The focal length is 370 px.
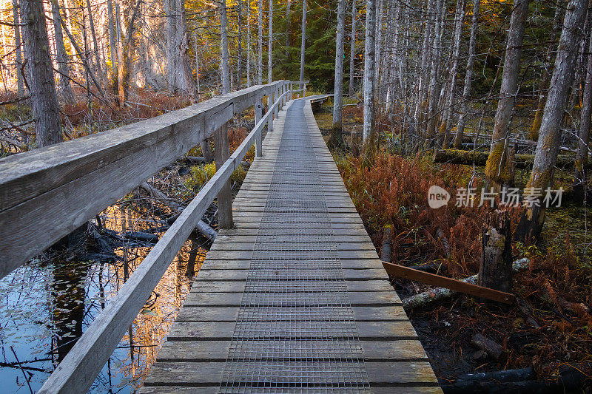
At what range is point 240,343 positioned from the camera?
8.25 ft

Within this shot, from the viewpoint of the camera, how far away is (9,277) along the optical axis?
582 cm

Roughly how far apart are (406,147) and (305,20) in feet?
89.1

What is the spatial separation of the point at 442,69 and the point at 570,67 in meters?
9.69

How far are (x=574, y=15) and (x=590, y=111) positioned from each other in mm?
3978

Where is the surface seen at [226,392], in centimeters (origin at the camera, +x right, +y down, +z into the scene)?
(-40, 112, 211)

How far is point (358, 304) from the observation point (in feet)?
9.82

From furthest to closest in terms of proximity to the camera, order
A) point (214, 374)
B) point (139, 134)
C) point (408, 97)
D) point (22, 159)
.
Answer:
point (408, 97)
point (214, 374)
point (139, 134)
point (22, 159)

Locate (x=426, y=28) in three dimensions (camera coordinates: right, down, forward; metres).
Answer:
(5.22, -6.74, 14.72)

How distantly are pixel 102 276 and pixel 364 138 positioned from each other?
7.74 metres

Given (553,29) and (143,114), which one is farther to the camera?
(143,114)

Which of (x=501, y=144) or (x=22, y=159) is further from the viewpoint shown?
(x=501, y=144)

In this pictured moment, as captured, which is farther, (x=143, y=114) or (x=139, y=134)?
(x=143, y=114)

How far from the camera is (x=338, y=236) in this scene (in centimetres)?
437

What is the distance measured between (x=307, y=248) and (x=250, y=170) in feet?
11.9

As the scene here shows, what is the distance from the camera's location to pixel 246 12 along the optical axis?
2394cm

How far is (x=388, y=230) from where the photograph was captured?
6.45 meters

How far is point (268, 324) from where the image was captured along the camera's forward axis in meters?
2.73

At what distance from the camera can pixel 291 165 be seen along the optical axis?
790cm

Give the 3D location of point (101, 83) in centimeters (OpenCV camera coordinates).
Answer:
(-1164, -676, 2198)

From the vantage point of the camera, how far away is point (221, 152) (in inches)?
162

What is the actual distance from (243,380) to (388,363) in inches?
36.8

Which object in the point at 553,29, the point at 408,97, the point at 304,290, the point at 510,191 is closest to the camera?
the point at 304,290
